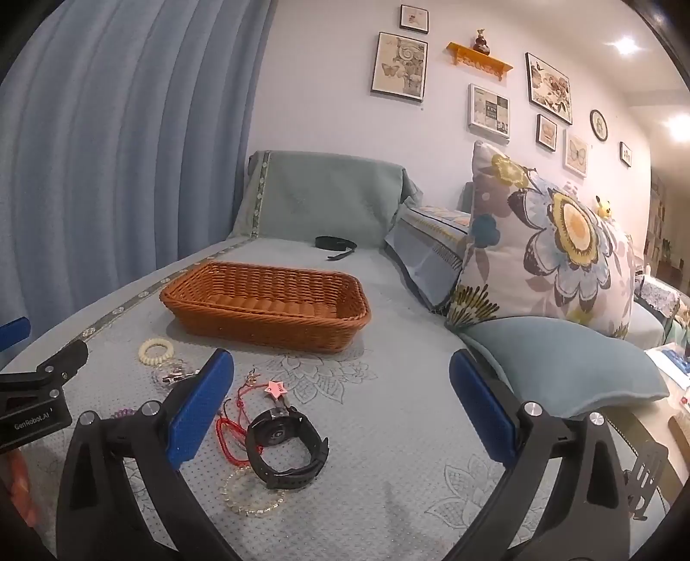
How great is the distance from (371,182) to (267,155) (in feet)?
1.77

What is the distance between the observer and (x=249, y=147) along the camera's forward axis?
1288 millimetres

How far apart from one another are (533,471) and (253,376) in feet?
0.95

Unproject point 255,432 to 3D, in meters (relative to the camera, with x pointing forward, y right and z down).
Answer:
(0.173, -0.068, 0.117)

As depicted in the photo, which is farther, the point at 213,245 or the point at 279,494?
the point at 213,245

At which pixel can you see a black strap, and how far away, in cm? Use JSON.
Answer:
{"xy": [337, 245], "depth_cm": 112.3}

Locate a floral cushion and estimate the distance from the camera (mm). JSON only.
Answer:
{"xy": [548, 242], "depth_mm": 382}

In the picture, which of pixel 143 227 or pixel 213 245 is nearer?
pixel 143 227

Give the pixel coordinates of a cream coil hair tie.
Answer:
[156, 351]

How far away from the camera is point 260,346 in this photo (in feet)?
1.11

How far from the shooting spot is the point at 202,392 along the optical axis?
77mm

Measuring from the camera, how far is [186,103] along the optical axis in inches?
24.67

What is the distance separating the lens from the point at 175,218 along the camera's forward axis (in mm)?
766

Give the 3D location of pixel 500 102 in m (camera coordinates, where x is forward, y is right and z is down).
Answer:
(1.166, 0.978, -1.116)

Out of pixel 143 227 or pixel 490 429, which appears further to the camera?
pixel 143 227

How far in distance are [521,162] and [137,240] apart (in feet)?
6.51

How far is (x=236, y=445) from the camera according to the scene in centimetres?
18.5

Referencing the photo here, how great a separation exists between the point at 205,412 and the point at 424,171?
1509 millimetres

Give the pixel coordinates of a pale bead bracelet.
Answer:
(252,492)

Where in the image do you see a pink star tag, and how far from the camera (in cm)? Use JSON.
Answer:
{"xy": [276, 391], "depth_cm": 25.1}

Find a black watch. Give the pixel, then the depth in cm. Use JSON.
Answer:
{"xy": [287, 445], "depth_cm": 19.8}

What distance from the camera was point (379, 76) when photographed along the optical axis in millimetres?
1155

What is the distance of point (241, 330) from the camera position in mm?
320
